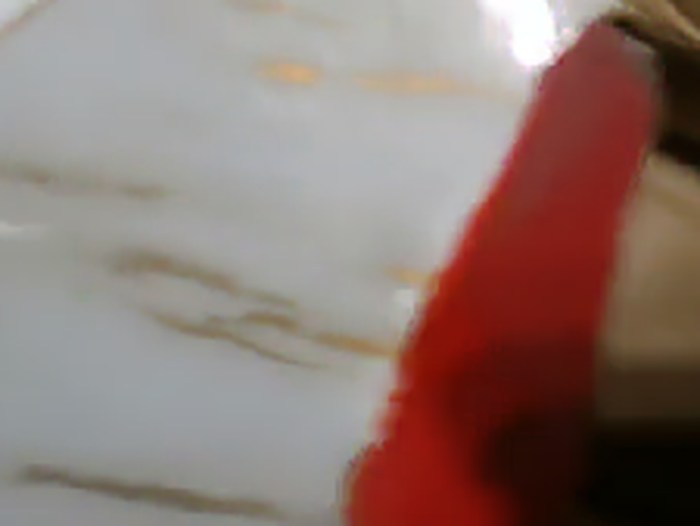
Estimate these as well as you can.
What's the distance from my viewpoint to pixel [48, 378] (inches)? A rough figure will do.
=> About 18 inches.
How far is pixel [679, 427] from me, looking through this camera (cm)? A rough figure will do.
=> Somewhere near 43 centimeters.
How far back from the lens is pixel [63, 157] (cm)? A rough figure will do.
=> Maybe 44 centimeters.
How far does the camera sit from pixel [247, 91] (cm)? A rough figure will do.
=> Maybe 44 centimeters.
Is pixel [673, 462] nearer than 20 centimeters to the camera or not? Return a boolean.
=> False
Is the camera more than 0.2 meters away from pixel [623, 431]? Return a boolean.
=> True
